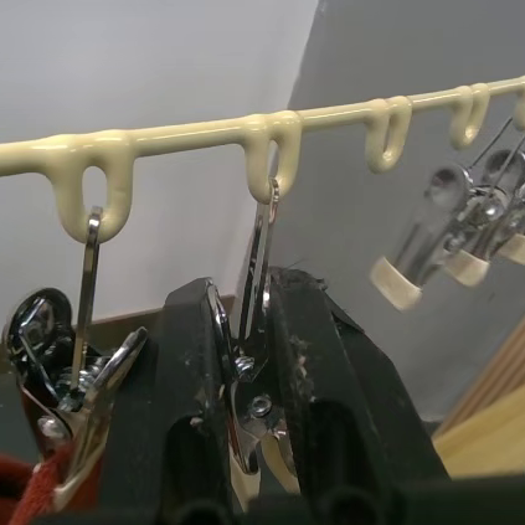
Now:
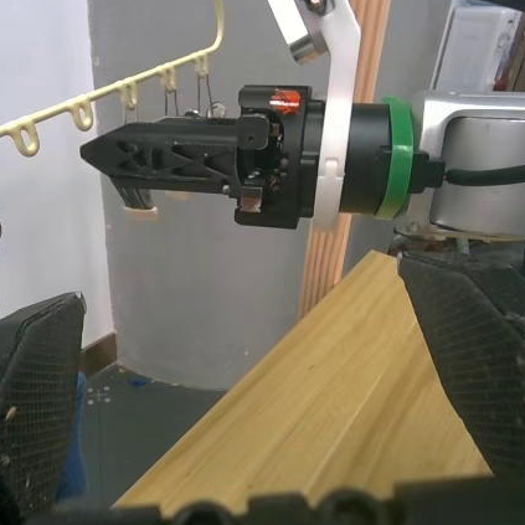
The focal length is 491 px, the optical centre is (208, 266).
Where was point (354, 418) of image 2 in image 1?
out of view
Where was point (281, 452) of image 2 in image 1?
out of view
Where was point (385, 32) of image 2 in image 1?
out of view
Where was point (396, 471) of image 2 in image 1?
out of view
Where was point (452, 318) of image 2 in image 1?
on the gripper
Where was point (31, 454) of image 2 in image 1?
on the gripper
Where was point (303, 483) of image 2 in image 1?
out of view
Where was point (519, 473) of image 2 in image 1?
on the gripper
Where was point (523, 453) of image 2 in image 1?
on the gripper
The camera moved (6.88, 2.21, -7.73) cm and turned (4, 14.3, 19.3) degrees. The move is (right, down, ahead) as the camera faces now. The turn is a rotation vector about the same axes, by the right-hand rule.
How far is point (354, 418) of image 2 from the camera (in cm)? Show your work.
Same point in image 1: out of view, so can't triangulate
Depth ≈ 42.5 cm
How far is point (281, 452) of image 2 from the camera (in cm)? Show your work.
Same point in image 1: out of view, so can't triangulate
Depth ≈ 39.0 cm
